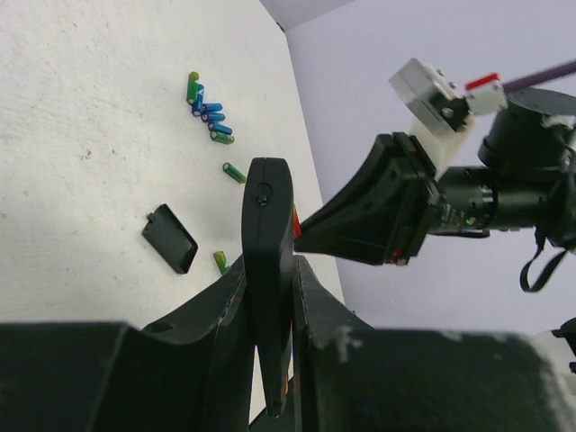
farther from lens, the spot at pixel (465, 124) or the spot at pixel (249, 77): the spot at pixel (249, 77)
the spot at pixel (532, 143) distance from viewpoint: 25.2 centimetres
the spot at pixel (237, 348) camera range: 8.6 centimetres
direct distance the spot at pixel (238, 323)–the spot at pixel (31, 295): 17.5 centimetres
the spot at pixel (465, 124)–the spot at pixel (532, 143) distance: 6.3 centimetres
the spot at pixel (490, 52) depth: 74.0 centimetres
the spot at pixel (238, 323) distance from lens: 8.7 centimetres
